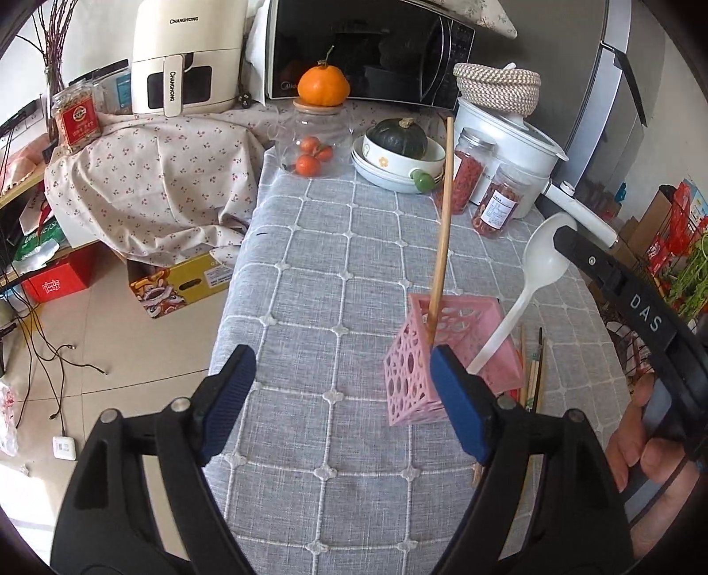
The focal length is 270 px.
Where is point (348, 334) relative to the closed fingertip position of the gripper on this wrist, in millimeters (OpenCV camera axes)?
(6, 21, 136)

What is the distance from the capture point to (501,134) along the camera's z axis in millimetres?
338

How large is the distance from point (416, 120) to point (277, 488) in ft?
2.37

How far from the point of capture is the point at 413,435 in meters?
0.20

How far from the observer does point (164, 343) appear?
1.728 ft

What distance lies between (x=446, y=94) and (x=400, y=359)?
60.5 cm

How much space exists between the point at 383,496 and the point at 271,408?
121 mm

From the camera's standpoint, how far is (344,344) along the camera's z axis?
258 millimetres

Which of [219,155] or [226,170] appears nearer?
[219,155]

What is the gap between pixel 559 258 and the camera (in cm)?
14.6

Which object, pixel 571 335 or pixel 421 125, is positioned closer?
pixel 571 335

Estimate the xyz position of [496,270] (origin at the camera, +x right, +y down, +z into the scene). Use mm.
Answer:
(229, -11, 359)

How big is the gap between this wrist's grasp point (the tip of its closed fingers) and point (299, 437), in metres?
0.12

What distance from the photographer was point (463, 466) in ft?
0.60

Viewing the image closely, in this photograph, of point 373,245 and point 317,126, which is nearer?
point 373,245

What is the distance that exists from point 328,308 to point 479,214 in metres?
0.30

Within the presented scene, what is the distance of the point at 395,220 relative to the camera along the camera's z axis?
394 millimetres

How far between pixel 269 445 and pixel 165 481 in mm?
171

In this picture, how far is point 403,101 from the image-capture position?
0.50m

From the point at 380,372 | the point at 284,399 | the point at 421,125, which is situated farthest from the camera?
the point at 421,125

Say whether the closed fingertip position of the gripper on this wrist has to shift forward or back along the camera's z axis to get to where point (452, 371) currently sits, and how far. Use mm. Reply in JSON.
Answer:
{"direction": "back", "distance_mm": 39}

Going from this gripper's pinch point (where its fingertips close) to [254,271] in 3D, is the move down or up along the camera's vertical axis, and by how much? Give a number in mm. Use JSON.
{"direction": "up", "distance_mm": 42}

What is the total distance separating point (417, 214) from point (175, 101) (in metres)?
0.45

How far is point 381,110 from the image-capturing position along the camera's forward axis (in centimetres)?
52.6

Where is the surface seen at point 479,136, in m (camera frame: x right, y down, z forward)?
(0.208, -0.214, 0.335)

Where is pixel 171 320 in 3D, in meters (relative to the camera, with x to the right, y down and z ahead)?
(-0.415, 0.104, 0.567)

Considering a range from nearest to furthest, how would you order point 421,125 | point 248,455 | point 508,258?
1. point 248,455
2. point 508,258
3. point 421,125
